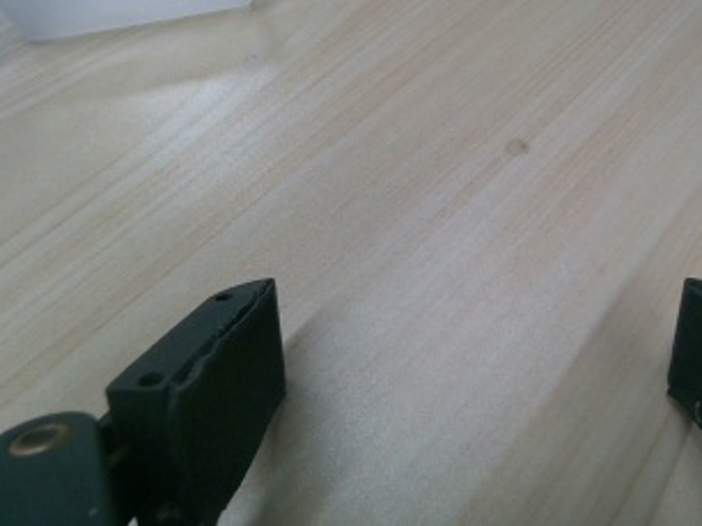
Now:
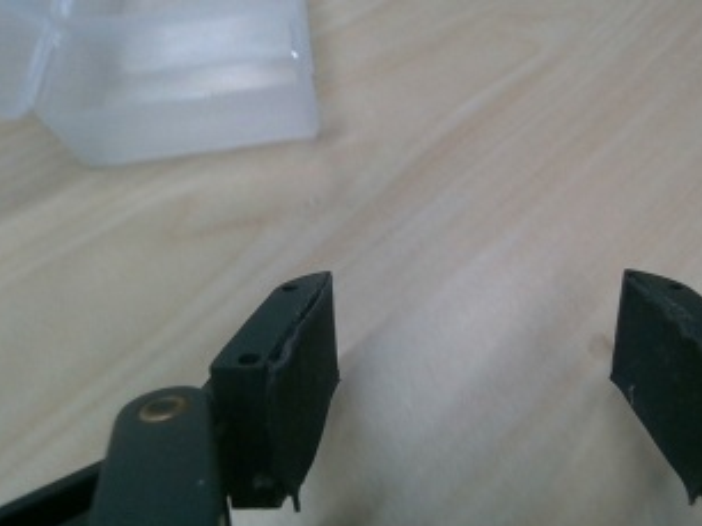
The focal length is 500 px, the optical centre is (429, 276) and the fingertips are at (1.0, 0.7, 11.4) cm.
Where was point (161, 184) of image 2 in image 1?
[105, 53]
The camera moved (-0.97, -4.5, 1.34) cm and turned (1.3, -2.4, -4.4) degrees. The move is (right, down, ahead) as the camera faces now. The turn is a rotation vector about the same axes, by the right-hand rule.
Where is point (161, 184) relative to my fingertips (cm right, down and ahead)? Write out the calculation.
In image 1: (105, 53)
Lens distortion: small
Corrected for the turn = (105, 53) rotated by (-1.3, 2.4, 4.4) degrees = (154, 49)
Disparity in y = 49 - 184 = -135 px
Pixels from centre = 49 - 276 = -227 px
Depth = (focal length * move down - pixels from centre * move ahead) / disparity = (500 * (-4.5) - (-227) * 1.34) / (-135) = (-2250 - (-304.18)) / (-135) = -1945.82 / (-135) = 14.4 cm
Right of the camera = (x - centre x) * depth / focal length = (161 - 429) * 14.4 / 500 = -7.7 cm
Down from the camera = (y - centre y) * depth / focal length = (184 - 276) * 14.4 / 500 = -2.6 cm
Offset = (right, down, depth) - fingertips = (-7.7, -2.6, 14.4) - (1.0, 0.7, 11.4) = (-8.7, -3.3, 3.0) cm
Between the fingers? no
